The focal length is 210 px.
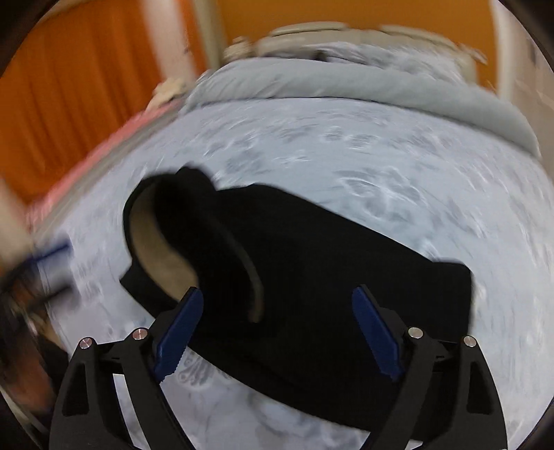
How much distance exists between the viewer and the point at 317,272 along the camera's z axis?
0.715ft

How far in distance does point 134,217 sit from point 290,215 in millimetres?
187

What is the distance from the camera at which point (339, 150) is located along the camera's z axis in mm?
401

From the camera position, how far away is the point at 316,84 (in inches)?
28.20

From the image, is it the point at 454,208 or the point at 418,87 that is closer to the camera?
the point at 454,208

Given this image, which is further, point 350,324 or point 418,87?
point 418,87

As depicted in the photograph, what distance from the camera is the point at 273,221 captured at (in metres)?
0.28

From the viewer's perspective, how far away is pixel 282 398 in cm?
14.1

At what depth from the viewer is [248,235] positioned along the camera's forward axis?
0.27 metres

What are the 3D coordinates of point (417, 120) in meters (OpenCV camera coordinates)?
(0.437, -0.354, 0.502)

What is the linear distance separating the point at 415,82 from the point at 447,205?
627 mm

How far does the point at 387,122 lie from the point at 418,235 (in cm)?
43.0

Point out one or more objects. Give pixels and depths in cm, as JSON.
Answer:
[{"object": "pants", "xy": [329, 277], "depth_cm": 21.2}]

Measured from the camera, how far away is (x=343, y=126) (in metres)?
0.49

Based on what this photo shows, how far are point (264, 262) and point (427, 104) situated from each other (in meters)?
0.79

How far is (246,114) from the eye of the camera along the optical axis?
2.276ft

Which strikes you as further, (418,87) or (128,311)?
(418,87)

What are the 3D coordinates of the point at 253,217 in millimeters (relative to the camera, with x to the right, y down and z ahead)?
(-33, -21, 288)
